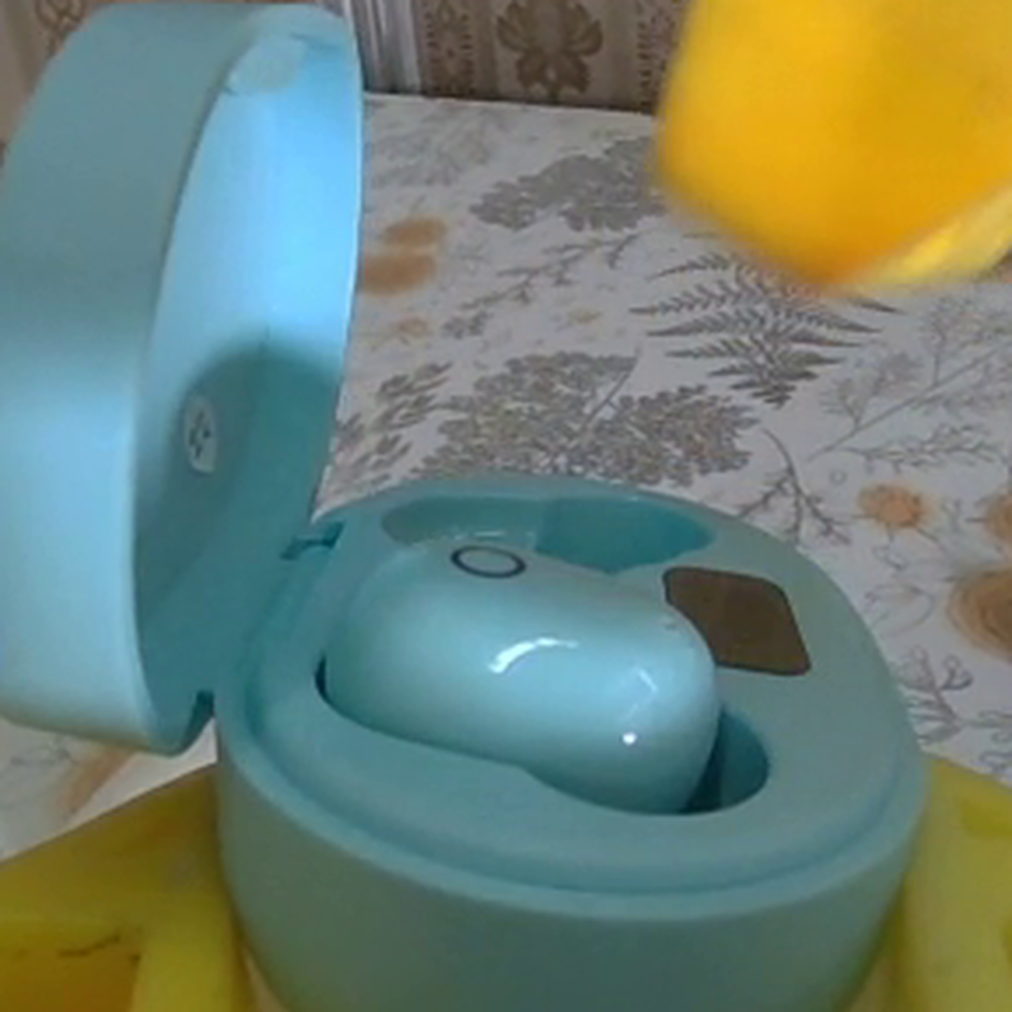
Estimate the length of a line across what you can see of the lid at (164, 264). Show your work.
True size ≈ 3.5 cm
Edges: (97, 737), (202, 5)
Apparent size = sqrt((202 - 97)^2 + (737 - 5)^2) = 739 px
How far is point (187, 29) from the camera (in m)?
0.065
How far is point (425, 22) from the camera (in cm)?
82.6
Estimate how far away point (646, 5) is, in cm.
76.1
